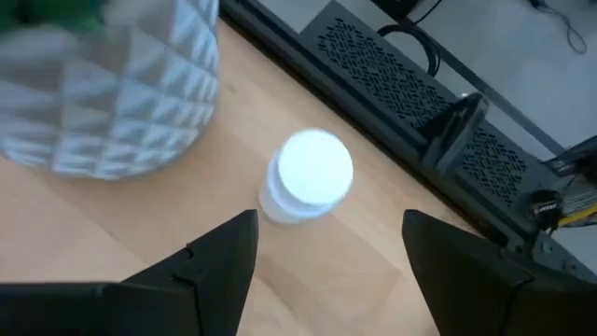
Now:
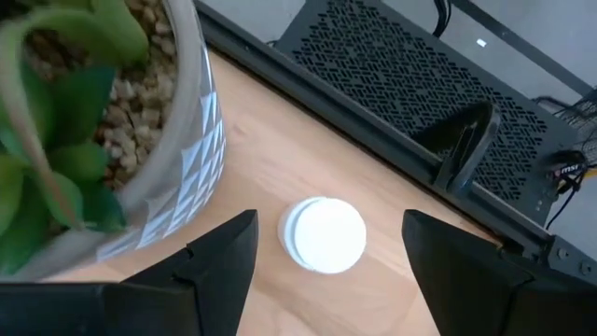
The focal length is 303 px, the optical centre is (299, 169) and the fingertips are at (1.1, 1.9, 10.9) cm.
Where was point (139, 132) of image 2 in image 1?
out of view
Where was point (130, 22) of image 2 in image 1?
out of view
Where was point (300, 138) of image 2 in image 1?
[294, 106]
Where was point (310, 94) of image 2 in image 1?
[313, 66]
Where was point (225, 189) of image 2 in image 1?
[210, 144]
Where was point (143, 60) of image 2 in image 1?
out of view
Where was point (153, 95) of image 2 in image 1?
out of view
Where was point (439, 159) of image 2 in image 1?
[427, 140]
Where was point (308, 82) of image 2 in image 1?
[315, 57]
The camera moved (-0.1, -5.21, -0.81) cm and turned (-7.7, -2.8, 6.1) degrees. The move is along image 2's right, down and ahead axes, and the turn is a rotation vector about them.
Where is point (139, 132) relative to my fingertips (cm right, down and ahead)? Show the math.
Match in image 1: out of view, so can't triangulate
Depth by eye ≈ 9.2 cm
Right of the camera = (x − centre x) × depth / focal length = (139 − 299) × 9.2 / 303 = -4.9 cm
Down from the camera = (y − centre y) × depth / focal length = (132 − 169) × 9.2 / 303 = -1.1 cm
Offset = (right, down, depth) − fingertips = (-4.9, -1.1, 9.2) − (1.1, 1.9, 10.9) = (-6.0, -3.0, -1.7) cm
If I closed now, would that point be between the fingertips? no
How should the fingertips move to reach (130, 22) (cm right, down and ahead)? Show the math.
Match in image 1: out of view, so can't triangulate
Depth by eye ≈ 9.1 cm
Right of the camera ≈ -5.2 cm
Down from the camera ≈ -4.5 cm
Offset = (right, down, depth) − fingertips = (-5.2, -4.5, 9.1) − (1.1, 1.9, 10.9) = (-6.3, -6.4, -1.8) cm
If I closed now, would that point be between the fingertips? no
